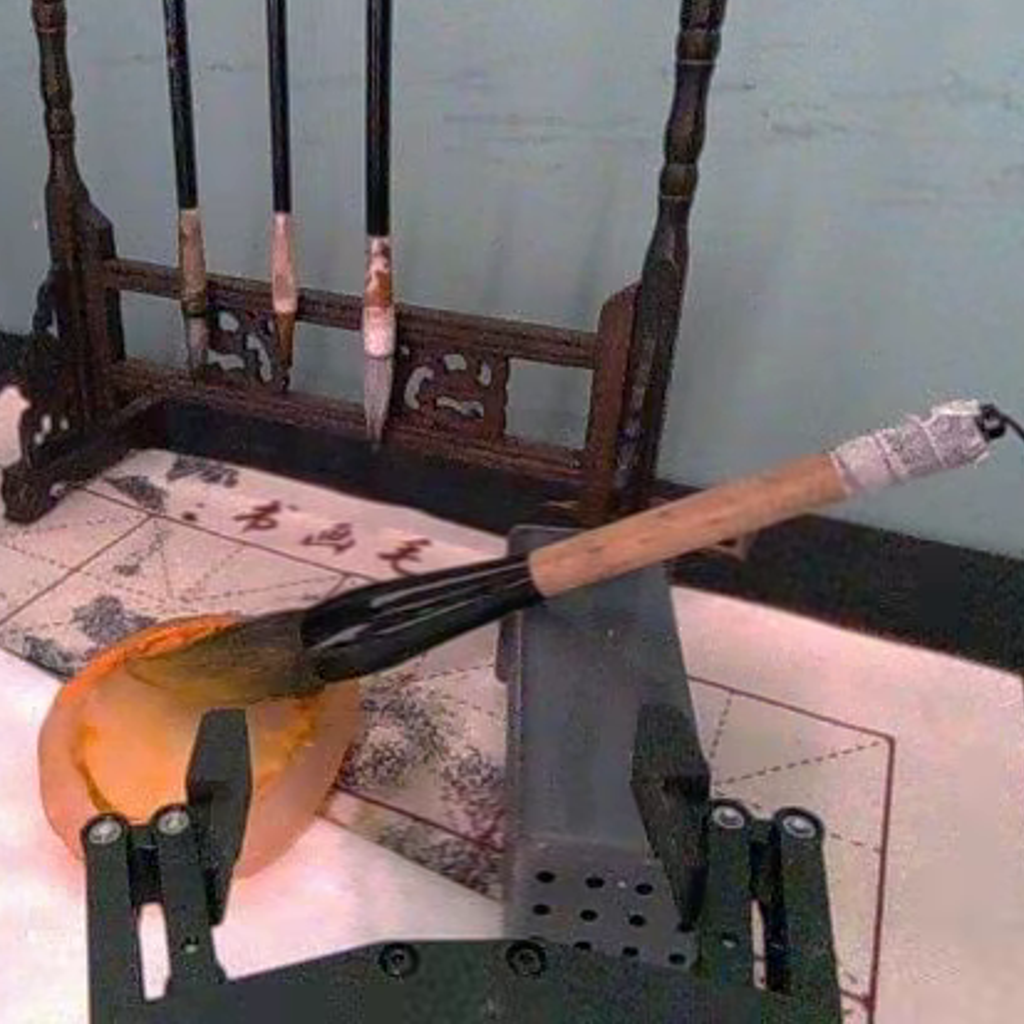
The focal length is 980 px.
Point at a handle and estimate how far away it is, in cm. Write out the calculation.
Position in the image: (945, 440)
Endpoints: (530, 570), (981, 426)
Apparent size = sqrt((981 - 530)^2 + (570 - 426)^2) = 473 px
Real size: about 11.0 cm
Distance = focal length * real size / apparent size = 980 * 11.0 / 473 = 22.8 cm
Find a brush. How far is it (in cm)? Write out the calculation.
Position in the image: (286, 653)
Endpoints: (171, 689), (1002, 433)
Apparent size = sqrt((1002 - 171)^2 + (689 - 433)^2) = 870 px
Real size: about 23.0 cm
Distance = focal length * real size / apparent size = 980 * 23.0 / 870 = 25.9 cm
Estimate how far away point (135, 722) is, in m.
0.292
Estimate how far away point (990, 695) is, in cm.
32.7
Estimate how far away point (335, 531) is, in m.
0.421
